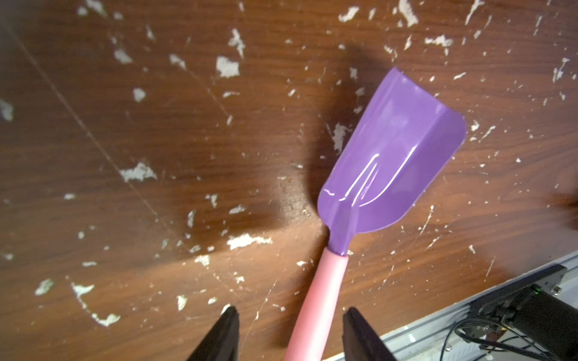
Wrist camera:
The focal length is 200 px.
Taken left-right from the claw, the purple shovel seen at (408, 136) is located 7.4 centimetres to the right.
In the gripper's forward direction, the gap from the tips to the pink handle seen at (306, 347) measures 1.2 centimetres.
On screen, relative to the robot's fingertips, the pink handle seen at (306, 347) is lower.
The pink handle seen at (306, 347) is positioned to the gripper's right.
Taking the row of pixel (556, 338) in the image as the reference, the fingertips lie above it.
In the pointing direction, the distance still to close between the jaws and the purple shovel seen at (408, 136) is 6.3 centimetres.
